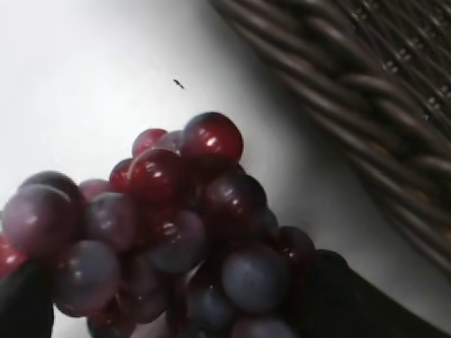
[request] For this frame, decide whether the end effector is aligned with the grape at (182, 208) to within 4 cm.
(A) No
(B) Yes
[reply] B
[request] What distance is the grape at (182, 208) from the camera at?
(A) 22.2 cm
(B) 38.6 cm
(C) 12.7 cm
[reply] C
